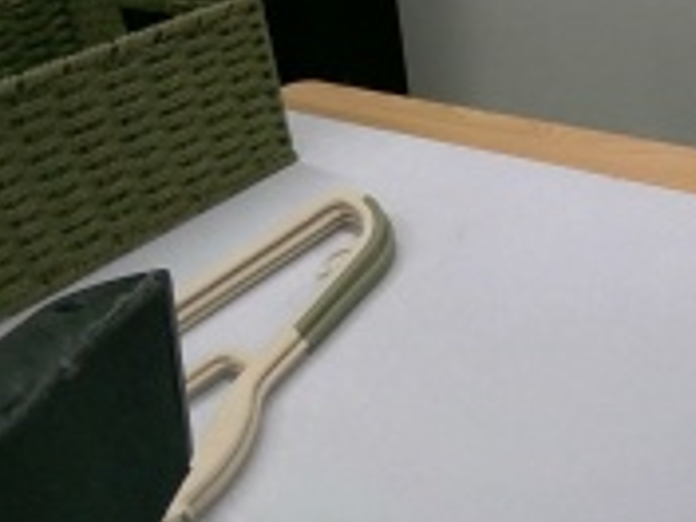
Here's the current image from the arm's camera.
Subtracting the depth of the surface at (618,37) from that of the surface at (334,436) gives -1216 mm.
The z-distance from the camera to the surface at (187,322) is 469 mm.
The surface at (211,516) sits 349 mm from the camera.
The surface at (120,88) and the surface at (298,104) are 256 mm apart.
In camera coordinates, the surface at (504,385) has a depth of 373 mm.
